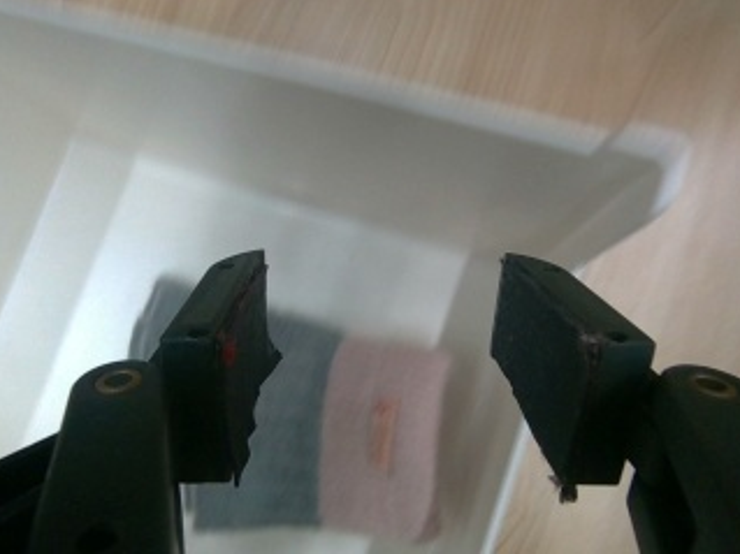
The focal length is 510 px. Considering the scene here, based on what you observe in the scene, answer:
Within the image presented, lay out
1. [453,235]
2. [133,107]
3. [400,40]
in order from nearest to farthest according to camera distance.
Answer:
[133,107] < [453,235] < [400,40]

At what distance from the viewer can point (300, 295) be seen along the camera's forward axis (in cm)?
26.6

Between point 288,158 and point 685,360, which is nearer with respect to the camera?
point 288,158

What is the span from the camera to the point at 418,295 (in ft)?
0.85

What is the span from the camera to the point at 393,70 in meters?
0.28

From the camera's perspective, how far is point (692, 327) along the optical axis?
9.65 inches

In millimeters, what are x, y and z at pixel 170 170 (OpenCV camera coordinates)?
(-116, -62, 285)

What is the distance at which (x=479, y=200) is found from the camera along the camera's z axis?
184 mm

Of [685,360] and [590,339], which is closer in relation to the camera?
[590,339]

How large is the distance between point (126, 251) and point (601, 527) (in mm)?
280

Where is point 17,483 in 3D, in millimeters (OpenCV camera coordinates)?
(-43, 25, 59)

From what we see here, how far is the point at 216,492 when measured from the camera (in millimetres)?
240

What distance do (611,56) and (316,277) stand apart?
19.4 cm

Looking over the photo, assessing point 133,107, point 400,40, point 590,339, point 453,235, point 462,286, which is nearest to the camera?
point 590,339

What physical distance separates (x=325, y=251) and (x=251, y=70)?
0.14 metres

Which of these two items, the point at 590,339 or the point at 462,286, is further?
the point at 462,286

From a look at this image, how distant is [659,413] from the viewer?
0.07m

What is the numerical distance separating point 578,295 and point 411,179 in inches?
4.28

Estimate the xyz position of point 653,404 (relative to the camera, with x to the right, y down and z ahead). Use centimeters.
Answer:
(3.9, 1.8, 7.2)

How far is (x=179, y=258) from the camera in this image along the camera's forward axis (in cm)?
27.7

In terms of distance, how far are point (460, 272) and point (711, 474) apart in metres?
0.21

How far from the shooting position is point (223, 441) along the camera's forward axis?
0.232 feet

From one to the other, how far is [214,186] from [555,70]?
19.7 centimetres
